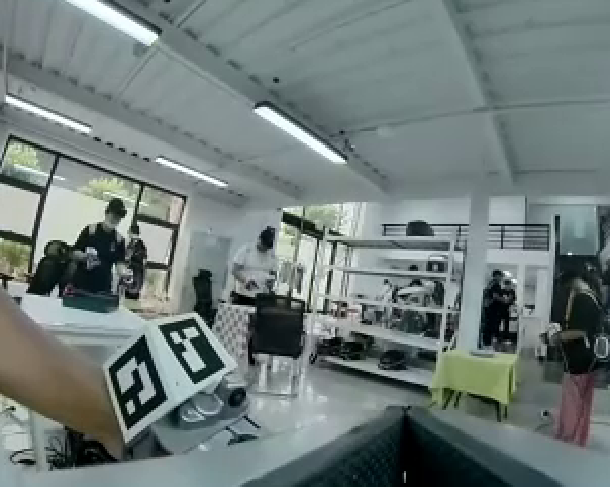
### Estimate how far from the lens pixel [308, 118] is. Use feet.
roughly 10.8 ft

### Which is the more faraway one, pixel [192, 124] or pixel [439, 144]?
pixel [192, 124]

### What's the z-distance of pixel [154, 134] from the camera (feet)?
roughly 13.3 ft

### Pixel [194, 188] — depth (feet)?
roughly 19.5 ft

### Give me the range from the camera to pixel [291, 314]. Use feet.
roughly 9.7 ft

